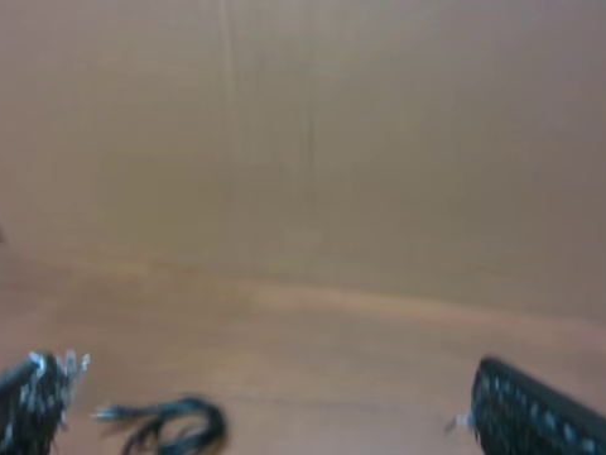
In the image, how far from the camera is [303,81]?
645mm

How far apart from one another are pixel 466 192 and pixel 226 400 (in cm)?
49.1

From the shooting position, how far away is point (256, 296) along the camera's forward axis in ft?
2.631

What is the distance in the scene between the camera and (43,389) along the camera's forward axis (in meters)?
0.078

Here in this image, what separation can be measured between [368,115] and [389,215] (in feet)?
0.586

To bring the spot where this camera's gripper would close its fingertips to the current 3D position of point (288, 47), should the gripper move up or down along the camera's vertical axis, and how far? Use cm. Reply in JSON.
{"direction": "up", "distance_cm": 31.0}

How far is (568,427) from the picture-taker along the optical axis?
6.8 centimetres

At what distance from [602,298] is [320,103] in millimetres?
569

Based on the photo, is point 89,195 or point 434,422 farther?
point 89,195

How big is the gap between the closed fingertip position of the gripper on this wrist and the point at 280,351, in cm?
60.6

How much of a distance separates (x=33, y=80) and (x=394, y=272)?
2.582ft

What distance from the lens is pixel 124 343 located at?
0.702 metres

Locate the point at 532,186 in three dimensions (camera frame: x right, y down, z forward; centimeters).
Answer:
(34.8, -6.3, 64.5)

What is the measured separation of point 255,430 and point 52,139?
27.50 inches

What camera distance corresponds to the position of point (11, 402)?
2.72 inches

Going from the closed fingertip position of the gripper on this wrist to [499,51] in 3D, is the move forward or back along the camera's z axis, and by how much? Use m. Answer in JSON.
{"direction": "forward", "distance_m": 0.470}

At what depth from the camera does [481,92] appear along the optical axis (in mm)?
596

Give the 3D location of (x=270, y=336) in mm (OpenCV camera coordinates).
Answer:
(-56, 188, 705)

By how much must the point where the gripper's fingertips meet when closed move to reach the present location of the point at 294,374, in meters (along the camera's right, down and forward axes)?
(-0.007, 0.193, 0.539)

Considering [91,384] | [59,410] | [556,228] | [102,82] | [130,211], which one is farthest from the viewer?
[130,211]

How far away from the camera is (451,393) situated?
0.600 meters

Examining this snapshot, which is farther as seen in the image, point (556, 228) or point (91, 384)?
point (556, 228)

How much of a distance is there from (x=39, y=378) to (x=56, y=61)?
2.740 ft

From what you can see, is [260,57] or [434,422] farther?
[260,57]

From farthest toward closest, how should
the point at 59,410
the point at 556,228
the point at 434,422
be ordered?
the point at 556,228
the point at 434,422
the point at 59,410

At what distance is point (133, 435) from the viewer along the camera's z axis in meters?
0.547

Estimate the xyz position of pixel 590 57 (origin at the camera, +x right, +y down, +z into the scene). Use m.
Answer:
(0.368, -0.219, 0.547)
